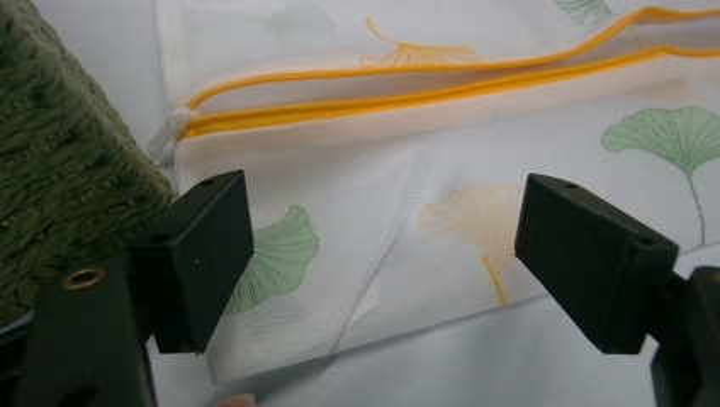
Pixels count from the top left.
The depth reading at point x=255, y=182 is 12.9 cm.
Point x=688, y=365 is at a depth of 6.2 cm.
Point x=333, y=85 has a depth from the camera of 15.0 cm.
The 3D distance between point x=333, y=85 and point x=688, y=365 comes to 13.3 cm.
